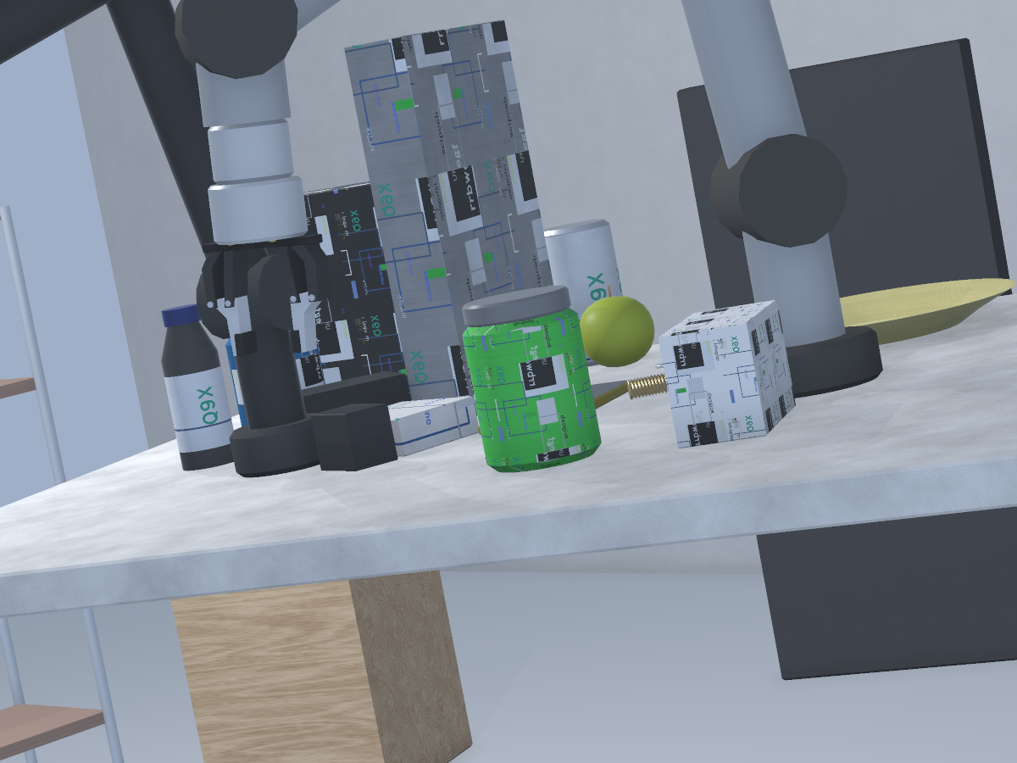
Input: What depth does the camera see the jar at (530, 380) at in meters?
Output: About 2.0m from the camera.
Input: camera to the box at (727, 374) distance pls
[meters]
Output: Roughly 1.9m.
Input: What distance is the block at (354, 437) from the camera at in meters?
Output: 2.1m, roughly.
